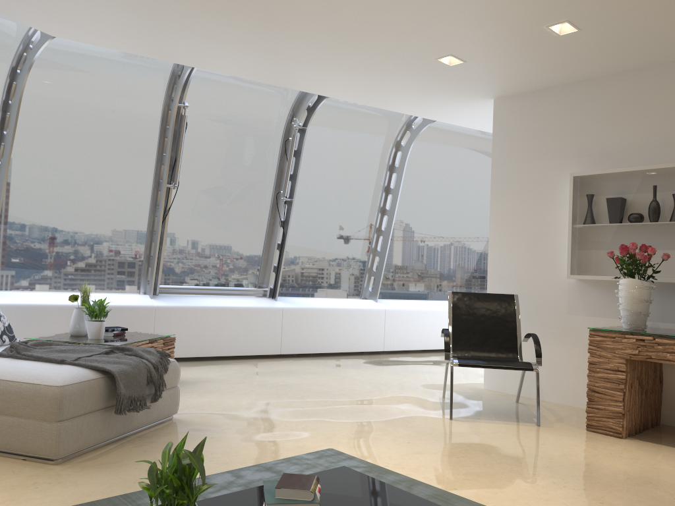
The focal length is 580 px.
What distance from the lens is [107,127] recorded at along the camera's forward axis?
20.3 feet

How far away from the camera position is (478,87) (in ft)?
18.2

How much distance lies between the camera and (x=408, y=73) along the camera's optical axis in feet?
17.3

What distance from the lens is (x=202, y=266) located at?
712cm

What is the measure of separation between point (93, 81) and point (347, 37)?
9.62ft

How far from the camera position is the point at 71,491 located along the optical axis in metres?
2.70

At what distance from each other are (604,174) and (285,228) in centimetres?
373

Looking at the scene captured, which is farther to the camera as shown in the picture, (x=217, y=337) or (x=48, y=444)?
(x=217, y=337)

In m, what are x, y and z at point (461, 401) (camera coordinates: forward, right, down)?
(5.11, 1.08, 1.30)

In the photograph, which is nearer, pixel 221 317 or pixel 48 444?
pixel 48 444

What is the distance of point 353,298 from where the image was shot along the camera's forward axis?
8.33m

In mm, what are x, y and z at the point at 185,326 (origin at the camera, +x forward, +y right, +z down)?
(6586, -1712, 828)

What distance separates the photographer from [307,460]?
10.7 feet

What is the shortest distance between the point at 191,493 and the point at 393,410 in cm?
314

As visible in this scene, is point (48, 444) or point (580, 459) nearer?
point (48, 444)

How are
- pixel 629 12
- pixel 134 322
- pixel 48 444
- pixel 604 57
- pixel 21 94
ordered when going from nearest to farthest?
pixel 48 444 → pixel 629 12 → pixel 604 57 → pixel 21 94 → pixel 134 322

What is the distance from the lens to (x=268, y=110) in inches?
271

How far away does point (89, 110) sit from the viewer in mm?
6068

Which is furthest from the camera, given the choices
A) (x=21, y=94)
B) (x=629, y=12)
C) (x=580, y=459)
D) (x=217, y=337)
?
(x=217, y=337)

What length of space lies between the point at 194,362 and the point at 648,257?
15.4ft

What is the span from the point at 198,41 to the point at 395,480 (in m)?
3.66

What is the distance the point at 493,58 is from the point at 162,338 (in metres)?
3.80

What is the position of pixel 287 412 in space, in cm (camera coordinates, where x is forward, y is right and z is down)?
(442, -38, 121)
